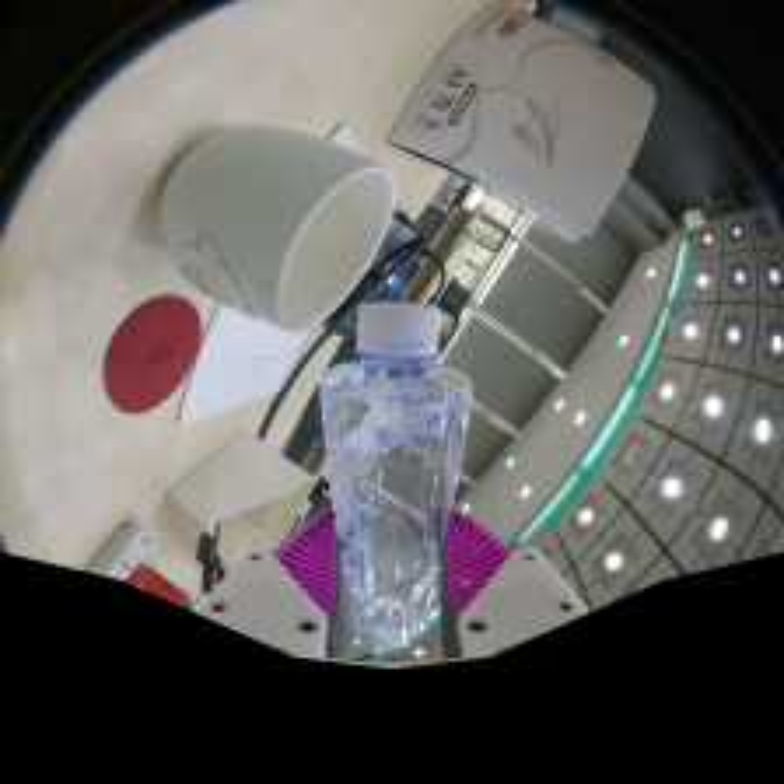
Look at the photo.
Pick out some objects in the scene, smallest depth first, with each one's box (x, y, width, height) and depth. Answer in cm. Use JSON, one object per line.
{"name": "white mug", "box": [158, 126, 238, 206], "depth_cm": 8.1}
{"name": "red round coaster", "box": [105, 298, 95, 115], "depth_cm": 15.2}
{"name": "white paper sheet", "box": [178, 122, 182, 302], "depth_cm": 27.3}
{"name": "white box", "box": [168, 430, 147, 137], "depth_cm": 31.2}

